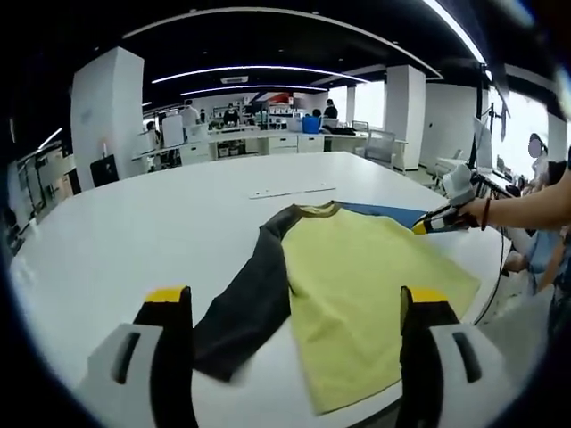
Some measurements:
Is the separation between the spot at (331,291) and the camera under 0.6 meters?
Yes
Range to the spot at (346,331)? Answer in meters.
Around 0.205 meters.
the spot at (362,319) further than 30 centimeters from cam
No
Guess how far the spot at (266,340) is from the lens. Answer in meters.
0.202 meters or so.
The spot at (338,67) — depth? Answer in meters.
Depth: 4.079 meters.
